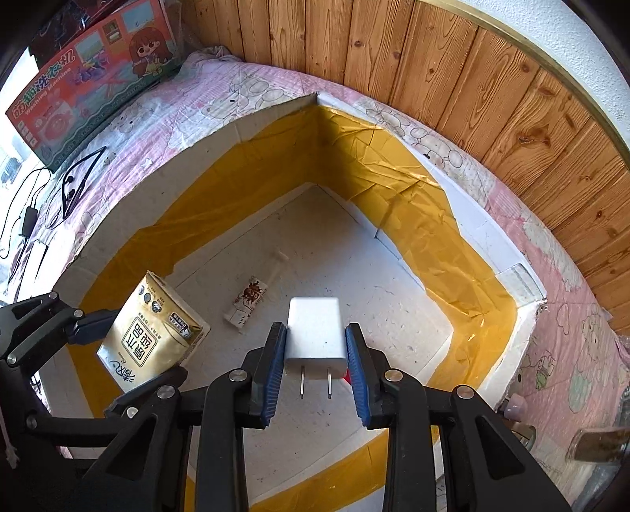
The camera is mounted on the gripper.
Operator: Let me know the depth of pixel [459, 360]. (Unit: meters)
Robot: That's 0.152 m.
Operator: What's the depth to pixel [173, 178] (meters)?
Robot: The camera is 0.136 m from pixel [173, 178].
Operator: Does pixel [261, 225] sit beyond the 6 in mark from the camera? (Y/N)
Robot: Y
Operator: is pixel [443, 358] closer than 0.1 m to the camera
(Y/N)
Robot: N
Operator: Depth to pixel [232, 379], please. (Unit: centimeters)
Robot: Depth: 7.5 cm.
